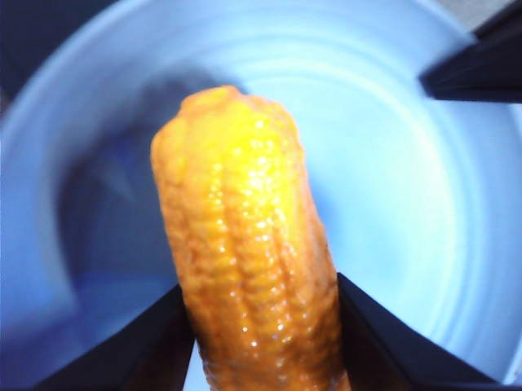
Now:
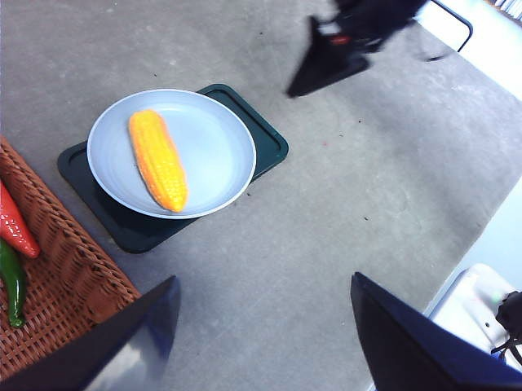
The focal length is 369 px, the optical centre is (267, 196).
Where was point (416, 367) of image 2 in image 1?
on the gripper
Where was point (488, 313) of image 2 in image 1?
out of view
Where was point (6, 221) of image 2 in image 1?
out of view
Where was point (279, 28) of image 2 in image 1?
out of view
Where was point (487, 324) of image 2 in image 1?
out of view
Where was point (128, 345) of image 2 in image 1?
on the gripper
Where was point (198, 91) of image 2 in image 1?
out of view
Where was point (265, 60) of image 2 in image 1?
out of view
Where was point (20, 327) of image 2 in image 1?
out of view
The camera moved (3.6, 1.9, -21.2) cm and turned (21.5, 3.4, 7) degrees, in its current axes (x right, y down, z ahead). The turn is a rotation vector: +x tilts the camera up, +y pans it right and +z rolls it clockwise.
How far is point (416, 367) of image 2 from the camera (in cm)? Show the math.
In image 1: it moves with the camera, so can't triangulate
Depth ~ 7.9 cm
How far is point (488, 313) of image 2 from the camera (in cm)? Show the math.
In image 1: out of view, so can't triangulate
Depth ~ 48.5 cm
